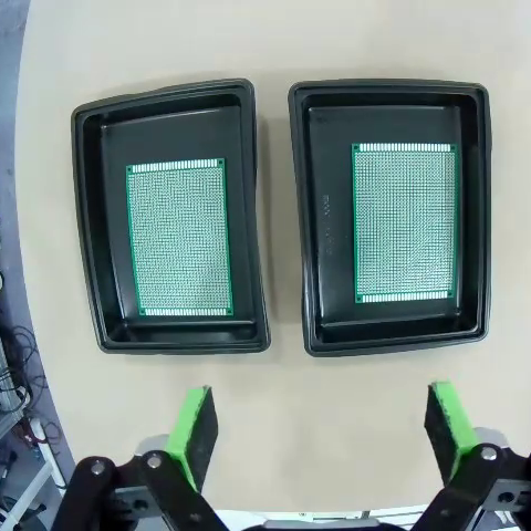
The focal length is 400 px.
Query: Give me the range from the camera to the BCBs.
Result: Roughly 0.294 meters.
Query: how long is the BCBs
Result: Roughly 0.120 meters.
